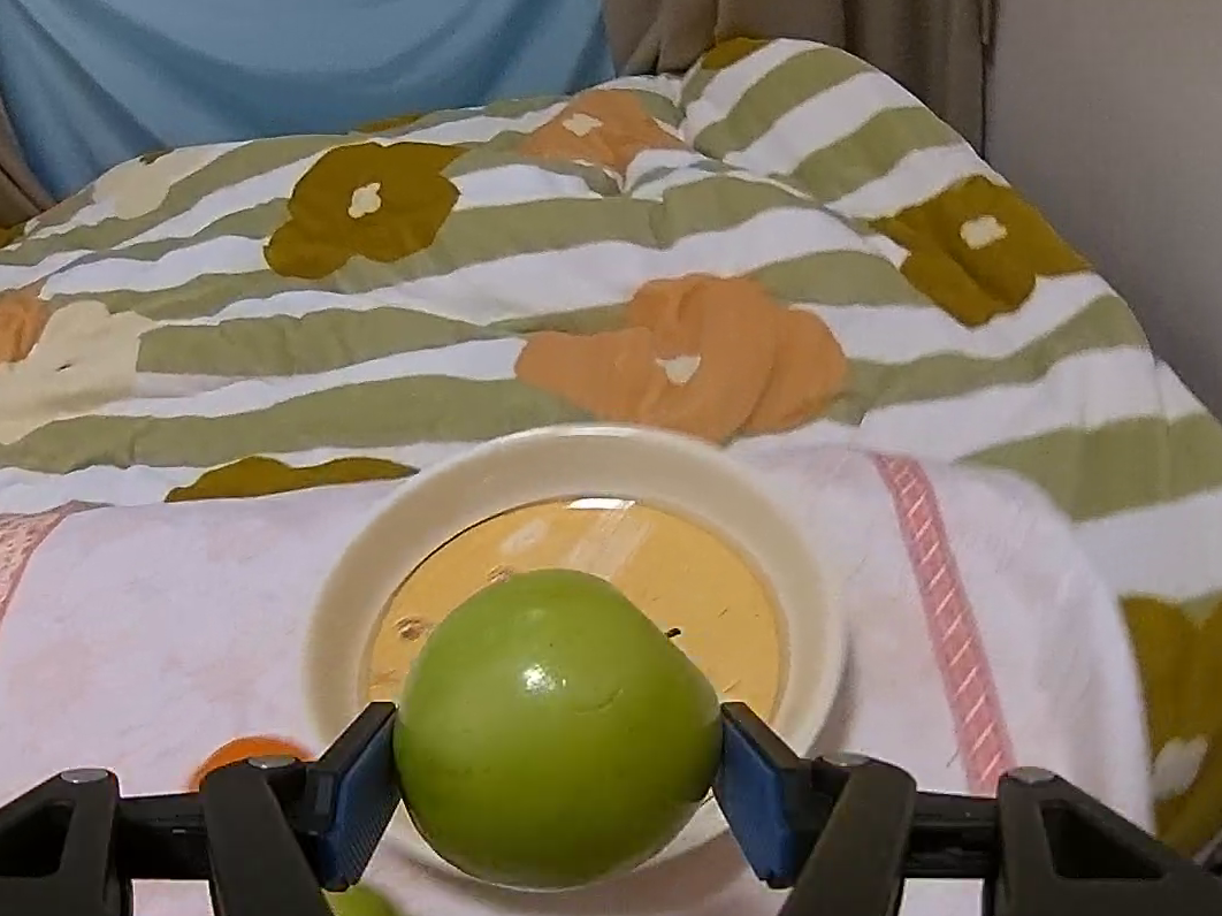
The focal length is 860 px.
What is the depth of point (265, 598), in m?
0.375
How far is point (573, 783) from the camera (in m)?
0.113
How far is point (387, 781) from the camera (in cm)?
12.5
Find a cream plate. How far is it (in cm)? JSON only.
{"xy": [638, 508], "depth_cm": 36.8}
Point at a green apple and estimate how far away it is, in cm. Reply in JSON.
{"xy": [554, 741], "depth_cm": 11.4}
